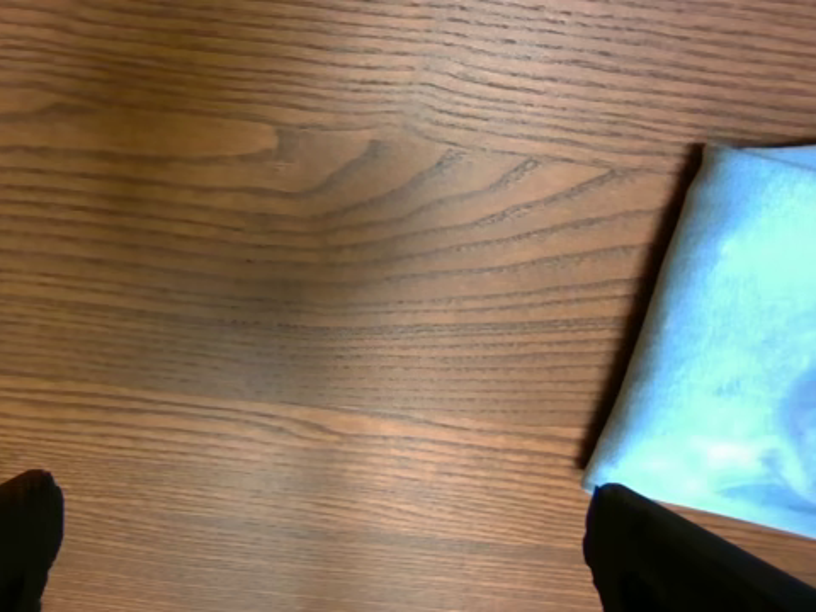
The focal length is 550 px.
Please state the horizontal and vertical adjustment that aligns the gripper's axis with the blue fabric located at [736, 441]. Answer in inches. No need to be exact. 7 inches to the right / 4 inches down
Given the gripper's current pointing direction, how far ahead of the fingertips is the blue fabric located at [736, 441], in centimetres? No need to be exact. 13 centimetres
